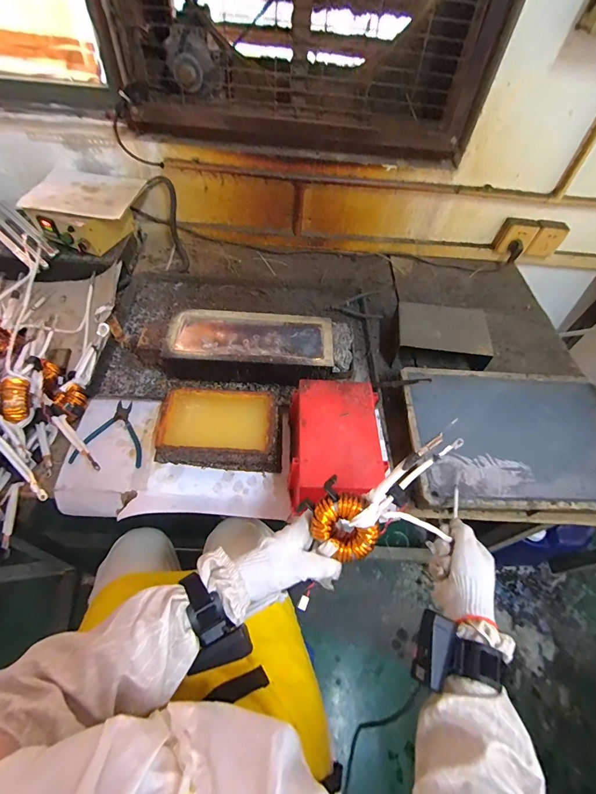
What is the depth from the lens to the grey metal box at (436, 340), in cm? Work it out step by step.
Edges: (380, 332), (491, 340)
True size across the view ≈ 26.7 cm
Apparent size = √((491 - 380)² + (340 - 332)²) = 111 px
Focal length ≈ 360 px
Depth = focal length · true size / apparent size = 360 · 26.7 / 111 = 86.6 cm
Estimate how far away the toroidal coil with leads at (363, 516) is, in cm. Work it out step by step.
Edges: (312, 538), (451, 538)
True size across the view ≈ 16.7 cm
Apparent size = 451 - 312 = 139 px
Depth = focal length · true size / apparent size = 360 · 16.7 / 139 = 43.3 cm
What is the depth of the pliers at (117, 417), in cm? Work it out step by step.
Edges: (68, 460), (142, 460)
True size across the view ≈ 14.0 cm
Apparent size = 142 - 68 = 74 px
Depth = focal length · true size / apparent size = 360 · 14.0 / 74 = 68.1 cm
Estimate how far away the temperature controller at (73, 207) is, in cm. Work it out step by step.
Edges: (16, 204), (134, 204)
True size across the view ≈ 30.0 cm
Apparent size = 134 - 16 = 118 px
Depth = focal length · true size / apparent size = 360 · 30.0 / 118 = 91.5 cm
